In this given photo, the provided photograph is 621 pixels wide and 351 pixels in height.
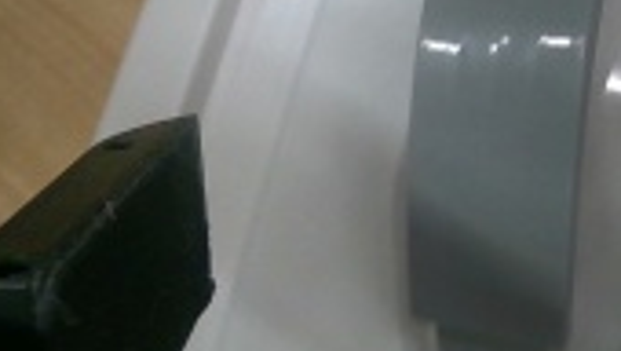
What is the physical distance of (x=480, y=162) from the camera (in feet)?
0.342

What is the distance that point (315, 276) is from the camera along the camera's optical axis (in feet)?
0.492

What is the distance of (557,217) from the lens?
0.332 ft

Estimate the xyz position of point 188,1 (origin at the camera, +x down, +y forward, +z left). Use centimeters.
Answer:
(-3.5, 16.3, 2.4)

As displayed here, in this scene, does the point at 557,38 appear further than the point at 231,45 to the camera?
No

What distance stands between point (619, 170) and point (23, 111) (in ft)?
0.403

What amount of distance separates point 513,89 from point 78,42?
110mm

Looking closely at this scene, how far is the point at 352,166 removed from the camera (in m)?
0.153

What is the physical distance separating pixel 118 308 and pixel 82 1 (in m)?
0.116

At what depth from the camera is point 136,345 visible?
8.5cm

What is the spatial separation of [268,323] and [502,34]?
0.075m

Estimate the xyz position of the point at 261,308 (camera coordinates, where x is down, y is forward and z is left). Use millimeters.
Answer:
(24, 152, 8)

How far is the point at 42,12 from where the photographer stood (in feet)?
0.600

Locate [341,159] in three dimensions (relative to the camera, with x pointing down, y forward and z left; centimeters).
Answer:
(-0.3, 15.4, -0.6)

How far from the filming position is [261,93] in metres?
0.162

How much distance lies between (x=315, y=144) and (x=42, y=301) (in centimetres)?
9.2

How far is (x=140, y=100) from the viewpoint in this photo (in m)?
0.162

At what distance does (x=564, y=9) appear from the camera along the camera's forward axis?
0.097m
